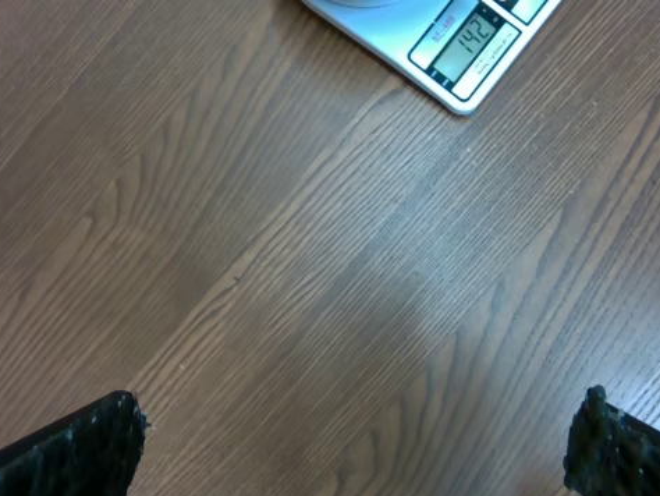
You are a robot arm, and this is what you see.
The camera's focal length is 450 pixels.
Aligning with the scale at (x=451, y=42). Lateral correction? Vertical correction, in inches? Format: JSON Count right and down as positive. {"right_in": 2.7, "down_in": -2.5}
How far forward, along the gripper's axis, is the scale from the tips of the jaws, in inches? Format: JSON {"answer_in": 11.5}
